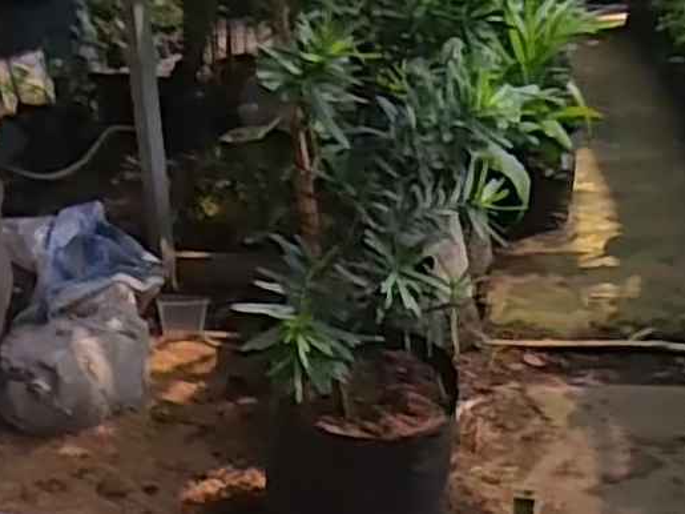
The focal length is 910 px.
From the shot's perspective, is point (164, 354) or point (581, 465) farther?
point (164, 354)

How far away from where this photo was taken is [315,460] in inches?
44.63

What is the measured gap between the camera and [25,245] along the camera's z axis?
171.9 cm

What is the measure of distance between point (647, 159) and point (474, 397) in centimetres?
121.5

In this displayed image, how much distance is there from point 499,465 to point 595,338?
49.7 centimetres

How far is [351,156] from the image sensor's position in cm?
109.1

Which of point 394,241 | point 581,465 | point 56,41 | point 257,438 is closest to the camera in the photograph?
point 394,241

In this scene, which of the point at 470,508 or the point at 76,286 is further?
the point at 76,286

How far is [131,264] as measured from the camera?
1917 millimetres

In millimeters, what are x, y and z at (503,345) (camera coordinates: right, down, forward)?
(307, 169, 1763)

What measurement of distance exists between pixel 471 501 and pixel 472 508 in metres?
0.02

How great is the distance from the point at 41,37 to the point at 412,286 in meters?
1.72

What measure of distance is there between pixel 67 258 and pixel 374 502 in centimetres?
93.1

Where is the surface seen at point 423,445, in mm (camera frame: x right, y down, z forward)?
(100, 233, 1138)

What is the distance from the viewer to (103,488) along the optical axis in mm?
1412

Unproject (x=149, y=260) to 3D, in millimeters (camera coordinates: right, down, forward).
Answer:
(-414, 7, 1945)

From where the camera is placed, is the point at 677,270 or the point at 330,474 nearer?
the point at 330,474

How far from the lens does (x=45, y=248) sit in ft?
5.71

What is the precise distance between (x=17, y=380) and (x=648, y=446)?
100.1 cm

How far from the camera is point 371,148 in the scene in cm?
109.2

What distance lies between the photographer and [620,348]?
1714 mm

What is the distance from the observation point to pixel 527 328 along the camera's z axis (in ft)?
5.93

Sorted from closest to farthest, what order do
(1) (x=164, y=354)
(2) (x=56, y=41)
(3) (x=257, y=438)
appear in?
1. (3) (x=257, y=438)
2. (1) (x=164, y=354)
3. (2) (x=56, y=41)
